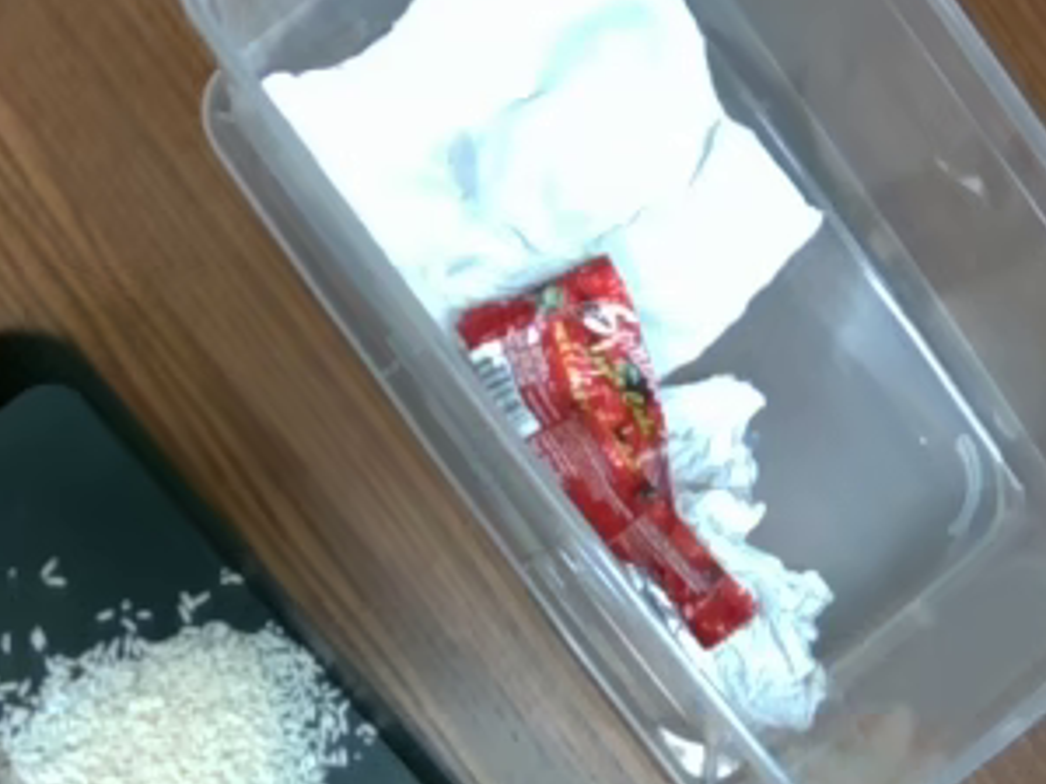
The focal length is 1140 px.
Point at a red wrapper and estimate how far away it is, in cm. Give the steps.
Location: (561, 362)
Endpoints: (535, 292), (665, 594)
Size in pixels = √((665 − 535)² + (594 − 292)²) = 329 px
Actual size ≈ 11.0 cm
Distance = focal length × actual size / size in pixels = 1140 × 11.0 / 329 = 38.1 cm
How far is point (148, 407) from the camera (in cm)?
39.3
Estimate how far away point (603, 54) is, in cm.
40.0
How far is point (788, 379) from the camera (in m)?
0.43
